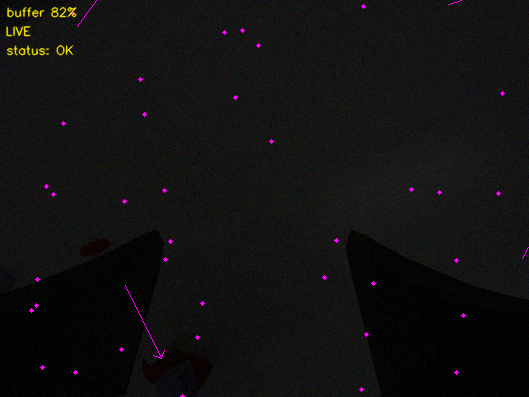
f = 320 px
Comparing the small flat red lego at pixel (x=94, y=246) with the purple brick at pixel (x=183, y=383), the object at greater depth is the small flat red lego.
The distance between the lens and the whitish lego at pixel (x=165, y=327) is 12.4 in.
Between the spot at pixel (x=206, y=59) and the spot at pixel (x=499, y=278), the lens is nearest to the spot at pixel (x=499, y=278).
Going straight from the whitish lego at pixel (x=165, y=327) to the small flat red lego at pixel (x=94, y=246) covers 4.4 in.
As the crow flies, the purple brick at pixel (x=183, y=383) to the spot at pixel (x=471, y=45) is 16.8 in.
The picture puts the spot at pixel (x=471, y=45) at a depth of 12.9 in.
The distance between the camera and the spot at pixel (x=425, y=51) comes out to 13.1 in.
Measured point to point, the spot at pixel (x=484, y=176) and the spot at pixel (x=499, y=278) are 3.9 in apart.
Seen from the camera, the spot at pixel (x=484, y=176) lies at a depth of 12.4 in.
